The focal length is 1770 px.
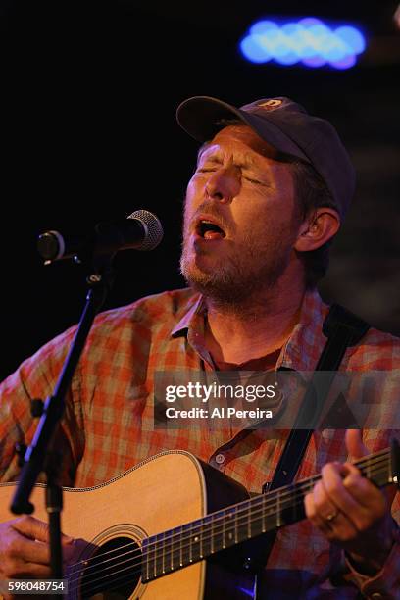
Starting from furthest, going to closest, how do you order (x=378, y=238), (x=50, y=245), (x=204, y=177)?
(x=378, y=238) > (x=204, y=177) > (x=50, y=245)

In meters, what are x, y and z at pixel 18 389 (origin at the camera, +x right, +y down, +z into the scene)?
(-0.72, 0.35, 6.98)

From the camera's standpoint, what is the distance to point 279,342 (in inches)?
268

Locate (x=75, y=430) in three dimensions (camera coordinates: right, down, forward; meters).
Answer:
(-0.47, 0.50, 6.77)

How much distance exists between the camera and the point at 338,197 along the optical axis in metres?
7.14

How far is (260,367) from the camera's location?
6699 mm

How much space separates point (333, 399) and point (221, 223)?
2.80 ft

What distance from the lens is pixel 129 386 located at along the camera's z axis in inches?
264

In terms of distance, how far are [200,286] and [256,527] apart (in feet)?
6.09

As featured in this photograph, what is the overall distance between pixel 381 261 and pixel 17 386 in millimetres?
2625

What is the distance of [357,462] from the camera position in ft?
15.6

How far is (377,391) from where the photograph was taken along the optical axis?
20.6ft

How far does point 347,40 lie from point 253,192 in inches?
110

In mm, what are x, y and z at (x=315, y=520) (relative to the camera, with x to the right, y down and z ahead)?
(308, 589, 4750)

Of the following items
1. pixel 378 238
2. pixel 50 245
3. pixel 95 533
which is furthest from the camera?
pixel 378 238

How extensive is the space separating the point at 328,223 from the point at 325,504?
2.64 m

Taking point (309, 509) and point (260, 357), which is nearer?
point (309, 509)

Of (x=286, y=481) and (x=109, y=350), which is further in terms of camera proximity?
(x=109, y=350)

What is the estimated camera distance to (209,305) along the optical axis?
6.96 meters

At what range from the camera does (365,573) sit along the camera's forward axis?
530 centimetres

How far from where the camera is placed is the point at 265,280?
270 inches

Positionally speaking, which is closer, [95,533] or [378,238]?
[95,533]

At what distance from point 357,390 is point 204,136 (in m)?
1.53
